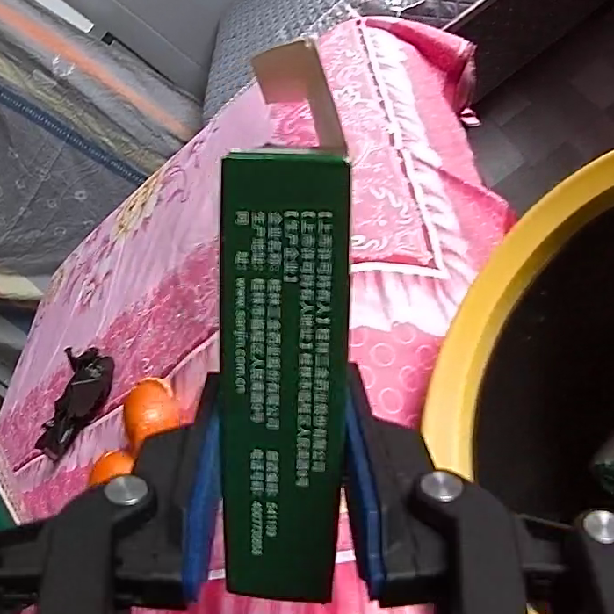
direct distance the green carton at pixel x=284, y=359–the yellow-rimmed bin at pixel x=464, y=359 (cm): 20
